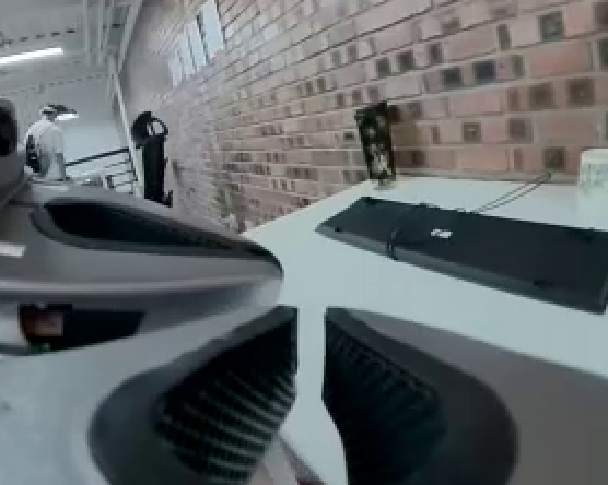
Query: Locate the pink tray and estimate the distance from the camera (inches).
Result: I can't spot any pink tray.
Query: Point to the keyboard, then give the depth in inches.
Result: (482, 243), 15.6 inches
